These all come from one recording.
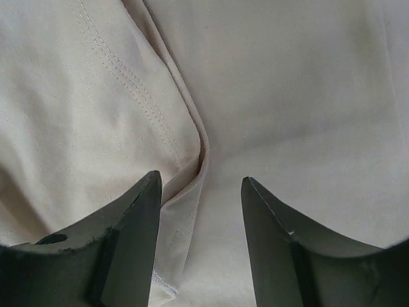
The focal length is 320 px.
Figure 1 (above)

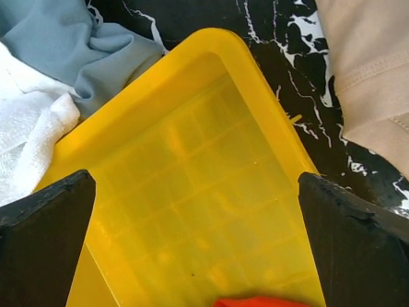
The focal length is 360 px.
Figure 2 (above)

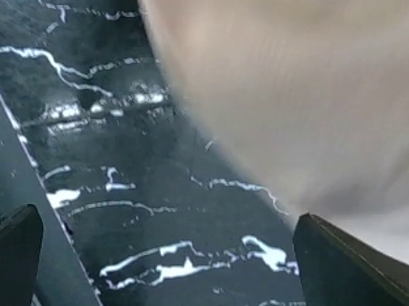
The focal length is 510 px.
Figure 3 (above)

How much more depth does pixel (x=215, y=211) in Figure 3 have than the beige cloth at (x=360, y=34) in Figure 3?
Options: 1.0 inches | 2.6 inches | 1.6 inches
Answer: 1.6 inches
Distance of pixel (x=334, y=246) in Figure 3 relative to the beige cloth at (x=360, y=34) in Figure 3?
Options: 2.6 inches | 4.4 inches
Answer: 2.6 inches
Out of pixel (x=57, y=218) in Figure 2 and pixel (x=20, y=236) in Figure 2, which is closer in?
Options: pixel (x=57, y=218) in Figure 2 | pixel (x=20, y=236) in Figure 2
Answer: pixel (x=20, y=236) in Figure 2
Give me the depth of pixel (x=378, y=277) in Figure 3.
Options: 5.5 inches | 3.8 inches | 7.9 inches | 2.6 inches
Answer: 3.8 inches
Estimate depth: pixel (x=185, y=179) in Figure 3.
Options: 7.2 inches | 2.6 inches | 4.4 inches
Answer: 7.2 inches
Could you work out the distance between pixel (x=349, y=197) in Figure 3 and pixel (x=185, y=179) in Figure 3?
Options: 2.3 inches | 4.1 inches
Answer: 2.3 inches
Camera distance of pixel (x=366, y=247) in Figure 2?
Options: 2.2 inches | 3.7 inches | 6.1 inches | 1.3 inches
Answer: 3.7 inches
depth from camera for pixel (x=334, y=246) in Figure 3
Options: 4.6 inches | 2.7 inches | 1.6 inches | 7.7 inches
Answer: 4.6 inches
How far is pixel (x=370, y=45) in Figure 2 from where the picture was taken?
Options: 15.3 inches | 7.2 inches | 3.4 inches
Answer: 7.2 inches
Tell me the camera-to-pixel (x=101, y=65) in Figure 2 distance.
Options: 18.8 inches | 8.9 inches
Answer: 8.9 inches
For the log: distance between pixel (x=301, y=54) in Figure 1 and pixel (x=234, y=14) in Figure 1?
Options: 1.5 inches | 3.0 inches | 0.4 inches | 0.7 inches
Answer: 1.5 inches
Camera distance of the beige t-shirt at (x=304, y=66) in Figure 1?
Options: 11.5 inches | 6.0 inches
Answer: 6.0 inches
